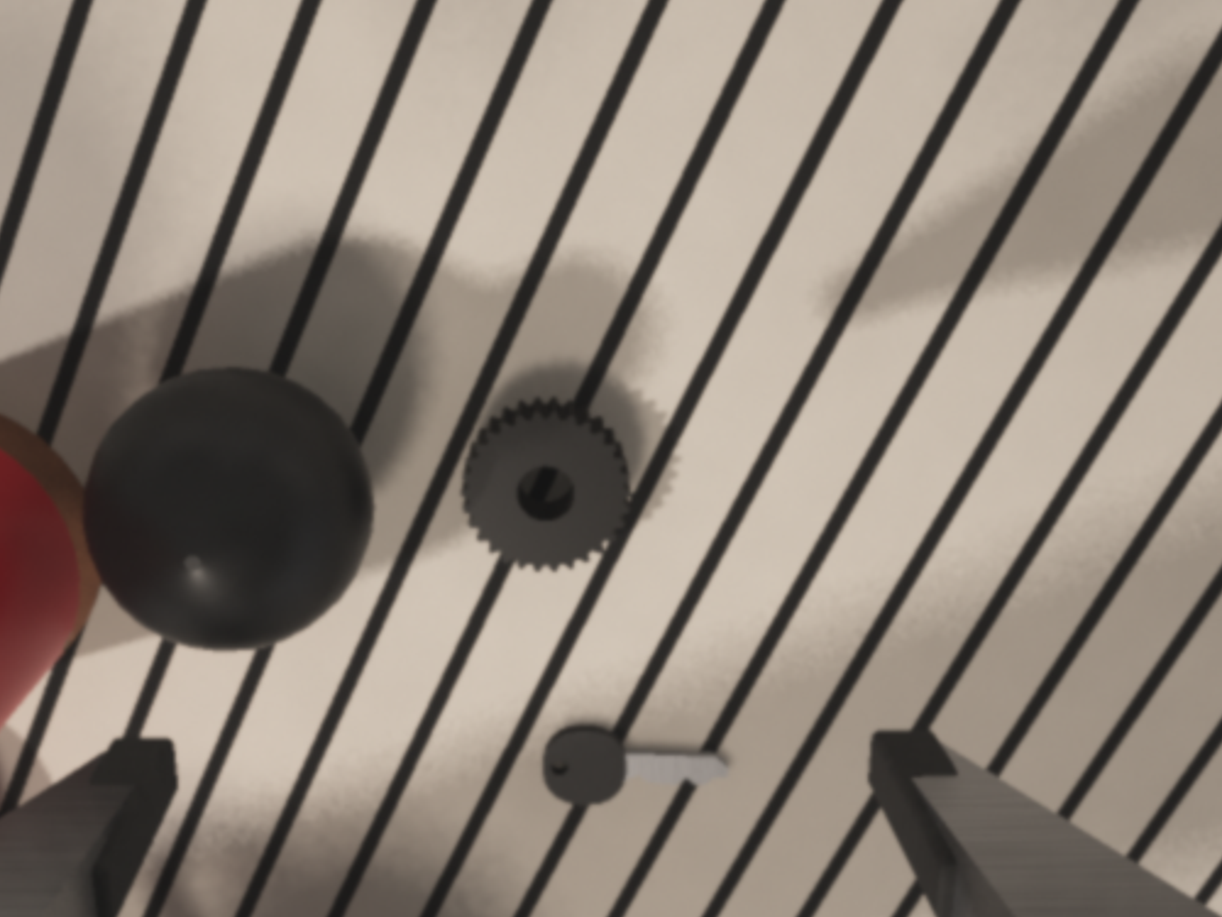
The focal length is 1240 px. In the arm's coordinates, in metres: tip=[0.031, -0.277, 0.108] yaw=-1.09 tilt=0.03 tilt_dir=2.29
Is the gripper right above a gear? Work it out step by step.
Gear: at (560, 517)
Spot straight below the gripper: (533, 471)
Gap right in the picture ≈ 0.006 m
Gap up in the picture ≈ -0.005 m
Picture right, in the arm's axes = (cos(yaw), sin(yaw)) = (cos(-1.09), sin(-1.09)) = (0.462, -0.887)
Picture up, in the arm's axes = (-sin(yaw), cos(yaw)) = (0.887, 0.462)
Move = gap right · picture right + gap up · picture up = 0.006 · (0.462, -0.887) + (-0.005) · (0.887, 0.462) = (-0.002, -0.008) m
New position = tip + move = (0.031, -0.277) + (-0.002, -0.008) = (0.029, -0.285) m
Distance to move = √((-0.002)² + (-0.008)²) = 0.008 m
Lined up (within 0.02 m)? 0.008 < 0.02, so yes
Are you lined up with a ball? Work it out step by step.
Ball: at (228, 509)
Spot straight below the gripper: (533, 471)
Gap right in the picture ≈ -0.053 m
Gap up in the picture ≈ 0.011 m (as if seen from straight overhead; perspective puts the point's pixel below the landing spot)
Picture right, in the arm's axes = (cos(yaw), sin(yaw)) = (cos(-1.09), sin(-1.09)) = (0.462, -0.887)
Picture up, in the arm's axes = (-sin(yaw), cos(yaw)) = (0.887, 0.462)
Move = gap right · picture right + gap up · picture up = -0.053 · (0.462, -0.887) + 0.011 · (0.887, 0.462) = (-0.015, 0.052) m
New position = tip + move = (0.031, -0.277) + (-0.015, 0.052) = (0.016, -0.225) m
Distance to move = √((-0.015)² + 0.052²) = 0.054 m
Lined up (within 0.02 m)? 0.054 ≥ 0.02, so no
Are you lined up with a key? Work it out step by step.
Key: at (617, 764)
Spot straight below the gripper: (533, 471)
Gap right in the picture ≈ 0.019 m
Gap up in the picture ≈ -0.071 m
Picture right, in the arm's axes = (cos(yaw), sin(yaw)) = (cos(-1.09), sin(-1.09)) = (0.462, -0.887)
Picture up, in the arm's axes = (-sin(yaw), cos(yaw)) = (0.887, 0.462)
Move = gap right · picture right + gap up · picture up = 0.019 · (0.462, -0.887) + (-0.071) · (0.887, 0.462) = (-0.054, -0.050) m
New position = tip + move = (0.031, -0.277) + (-0.054, -0.050) = (-0.023, -0.327) m
Distance to move = √((-0.054)² + (-0.050)²) = 0.074 m
Lined up (within 0.02 m)? 0.074 ≥ 0.02, so no
